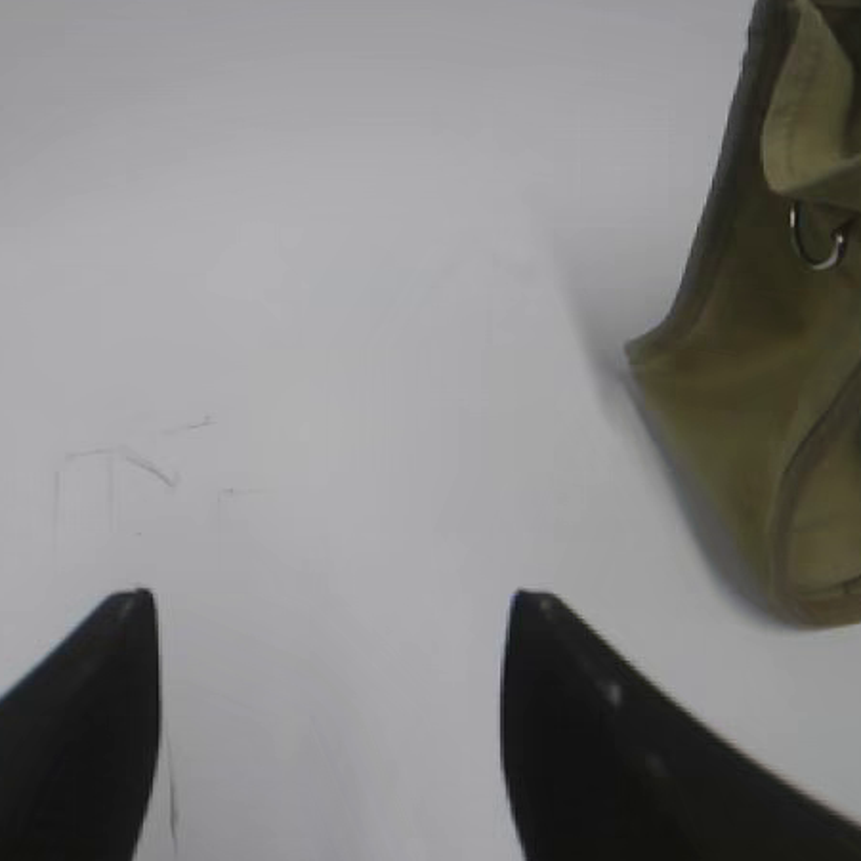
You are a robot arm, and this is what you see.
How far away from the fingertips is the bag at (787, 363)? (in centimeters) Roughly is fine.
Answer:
24 cm
